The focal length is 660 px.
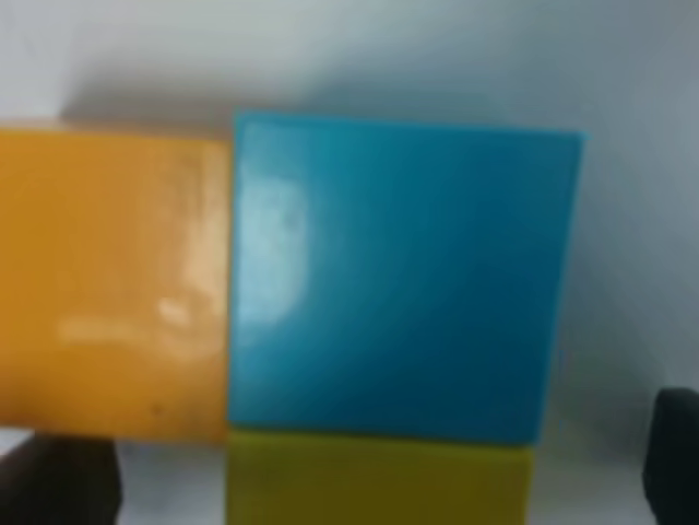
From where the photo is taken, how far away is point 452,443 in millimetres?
88

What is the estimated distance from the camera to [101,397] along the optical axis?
92 mm

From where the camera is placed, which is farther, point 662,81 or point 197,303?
point 662,81

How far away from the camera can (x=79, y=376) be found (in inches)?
3.61

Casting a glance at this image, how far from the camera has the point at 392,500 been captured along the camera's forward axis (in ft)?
0.297

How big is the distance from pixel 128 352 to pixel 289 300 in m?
0.024

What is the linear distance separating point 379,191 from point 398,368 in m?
0.023

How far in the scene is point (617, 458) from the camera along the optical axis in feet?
0.414

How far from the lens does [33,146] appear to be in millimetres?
85

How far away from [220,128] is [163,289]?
40mm

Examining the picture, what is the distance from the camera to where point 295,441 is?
90 millimetres

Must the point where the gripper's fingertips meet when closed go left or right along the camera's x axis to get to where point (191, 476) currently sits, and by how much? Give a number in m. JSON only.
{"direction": "left", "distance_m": 0.036}

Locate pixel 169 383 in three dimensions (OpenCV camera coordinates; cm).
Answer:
(-2.4, 1.6, 9.1)

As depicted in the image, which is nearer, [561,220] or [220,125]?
[561,220]

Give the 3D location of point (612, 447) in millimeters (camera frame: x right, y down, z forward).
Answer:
(50, 34, 126)

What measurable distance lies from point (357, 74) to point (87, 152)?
0.161ft

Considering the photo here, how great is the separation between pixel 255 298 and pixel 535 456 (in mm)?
71

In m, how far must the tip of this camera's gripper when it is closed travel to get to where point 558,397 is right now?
0.036

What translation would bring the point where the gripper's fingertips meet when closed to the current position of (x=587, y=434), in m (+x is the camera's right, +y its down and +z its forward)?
(0.041, 0.001, 0.006)

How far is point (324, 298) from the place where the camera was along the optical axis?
85 mm

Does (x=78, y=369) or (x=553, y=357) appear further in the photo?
(x=553, y=357)

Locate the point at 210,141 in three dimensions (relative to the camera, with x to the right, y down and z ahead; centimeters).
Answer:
(-1.8, -1.6, 8.5)

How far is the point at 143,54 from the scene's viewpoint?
116 millimetres

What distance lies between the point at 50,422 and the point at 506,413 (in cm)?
6.3
